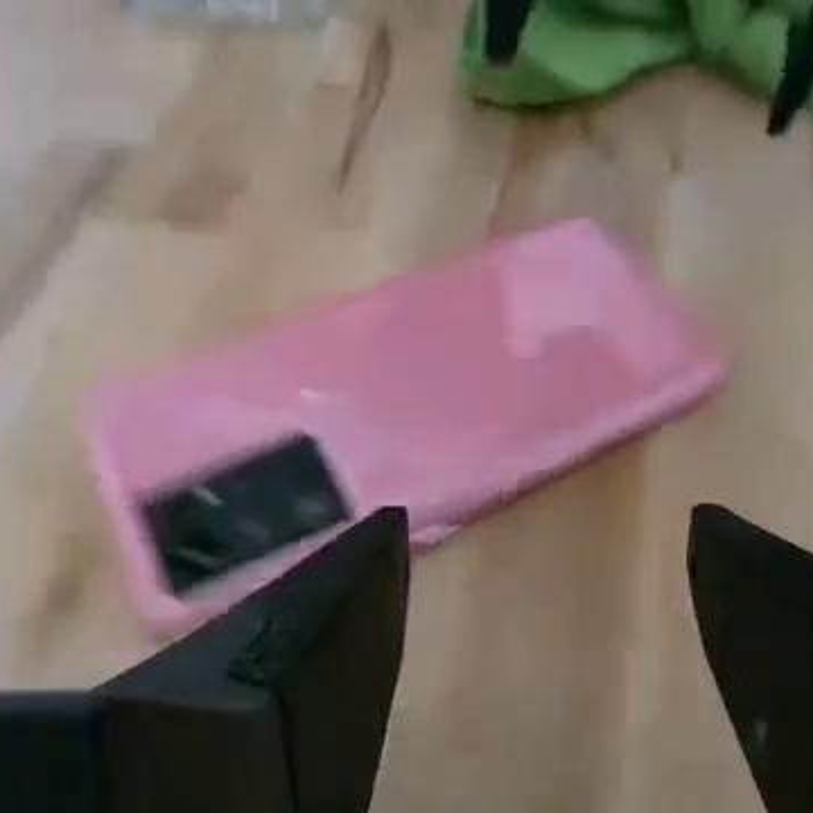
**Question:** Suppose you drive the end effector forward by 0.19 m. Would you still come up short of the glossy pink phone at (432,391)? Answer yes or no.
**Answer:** no

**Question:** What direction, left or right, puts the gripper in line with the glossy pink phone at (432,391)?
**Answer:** left

